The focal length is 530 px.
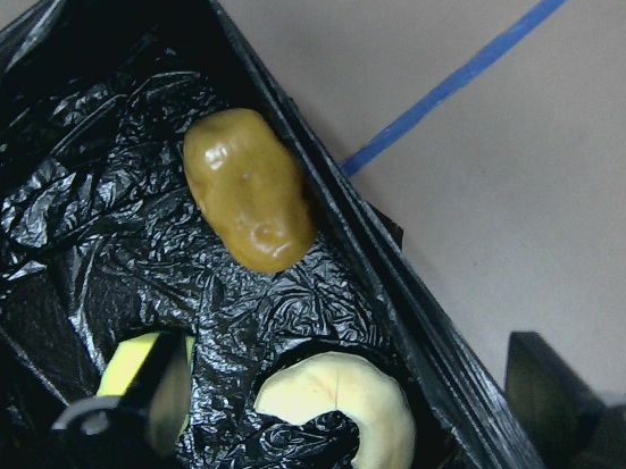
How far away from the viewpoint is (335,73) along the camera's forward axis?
316 millimetres

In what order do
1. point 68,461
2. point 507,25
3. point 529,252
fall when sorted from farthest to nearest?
point 529,252, point 507,25, point 68,461

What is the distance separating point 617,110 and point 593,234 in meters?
0.078

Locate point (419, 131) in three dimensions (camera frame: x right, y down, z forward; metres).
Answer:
(0.065, -0.063, 0.325)

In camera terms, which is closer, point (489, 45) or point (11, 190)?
point (11, 190)

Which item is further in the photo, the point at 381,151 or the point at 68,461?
the point at 381,151

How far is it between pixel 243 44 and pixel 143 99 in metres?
0.101

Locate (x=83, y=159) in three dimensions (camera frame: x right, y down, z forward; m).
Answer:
(-0.127, -0.042, 0.293)

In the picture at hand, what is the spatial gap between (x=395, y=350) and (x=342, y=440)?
2.55 inches

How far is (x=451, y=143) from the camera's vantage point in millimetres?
327

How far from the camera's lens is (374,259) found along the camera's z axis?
22.7cm

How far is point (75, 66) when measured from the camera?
0.268 metres

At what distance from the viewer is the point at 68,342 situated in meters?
0.312

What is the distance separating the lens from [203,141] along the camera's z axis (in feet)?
0.814

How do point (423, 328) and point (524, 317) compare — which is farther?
point (524, 317)

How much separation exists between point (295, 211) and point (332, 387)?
109mm

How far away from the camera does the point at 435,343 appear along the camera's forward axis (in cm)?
22.8

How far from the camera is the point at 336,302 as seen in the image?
310 millimetres

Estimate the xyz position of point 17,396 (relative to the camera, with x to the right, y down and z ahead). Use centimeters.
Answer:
(-17.3, 9.5, 30.9)

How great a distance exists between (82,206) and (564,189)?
11.46 inches

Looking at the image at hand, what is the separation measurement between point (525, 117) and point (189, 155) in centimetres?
20.7

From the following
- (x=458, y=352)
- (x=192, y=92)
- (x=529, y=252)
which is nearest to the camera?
(x=458, y=352)

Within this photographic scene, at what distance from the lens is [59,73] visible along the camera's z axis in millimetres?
266
